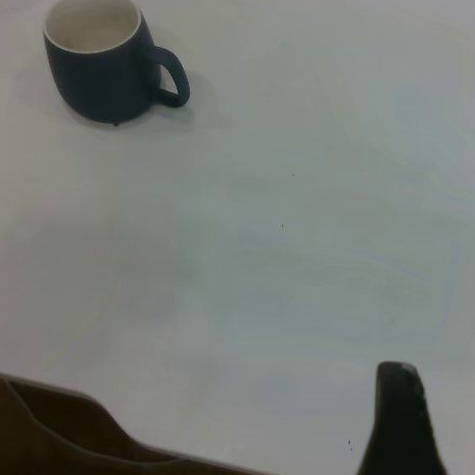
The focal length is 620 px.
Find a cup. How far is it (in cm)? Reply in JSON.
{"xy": [105, 60], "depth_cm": 50.2}
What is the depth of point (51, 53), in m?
0.510
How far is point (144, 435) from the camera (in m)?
0.445
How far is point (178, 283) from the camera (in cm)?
50.3
